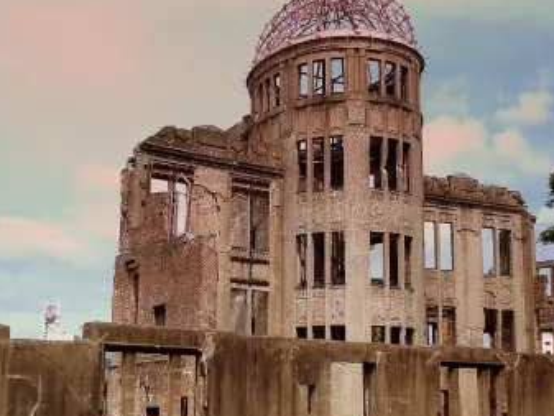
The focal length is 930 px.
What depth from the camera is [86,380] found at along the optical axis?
16143mm

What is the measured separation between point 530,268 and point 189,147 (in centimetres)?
1450

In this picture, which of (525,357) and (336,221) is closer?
(525,357)

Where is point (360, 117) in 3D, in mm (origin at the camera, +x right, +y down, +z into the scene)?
(2814, -3029, 31173)

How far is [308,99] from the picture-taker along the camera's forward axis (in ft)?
104

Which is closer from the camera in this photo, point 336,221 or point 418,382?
point 418,382

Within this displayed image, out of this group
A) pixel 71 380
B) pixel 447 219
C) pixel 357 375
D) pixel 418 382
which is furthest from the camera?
pixel 447 219

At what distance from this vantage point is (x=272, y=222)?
31230 millimetres

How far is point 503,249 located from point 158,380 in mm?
15507

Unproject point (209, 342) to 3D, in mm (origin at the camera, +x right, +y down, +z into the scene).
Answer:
(-1285, 2570, 17611)

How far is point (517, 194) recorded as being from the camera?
120 ft

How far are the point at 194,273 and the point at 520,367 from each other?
33.7 ft

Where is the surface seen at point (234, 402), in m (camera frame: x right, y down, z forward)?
(-0.82, 3.73, 17.73)

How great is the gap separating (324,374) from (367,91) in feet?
48.1

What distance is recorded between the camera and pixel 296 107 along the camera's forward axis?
31.8 meters

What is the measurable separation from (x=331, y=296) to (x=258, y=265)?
2.60 metres

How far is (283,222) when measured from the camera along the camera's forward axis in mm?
31332

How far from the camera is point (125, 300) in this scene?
3043 centimetres

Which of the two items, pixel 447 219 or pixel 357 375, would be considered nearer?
pixel 357 375

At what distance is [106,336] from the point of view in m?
16.4

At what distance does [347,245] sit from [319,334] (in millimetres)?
3060

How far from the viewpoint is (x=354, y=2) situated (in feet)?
106

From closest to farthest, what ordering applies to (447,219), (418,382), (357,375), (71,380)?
(71,380)
(418,382)
(357,375)
(447,219)
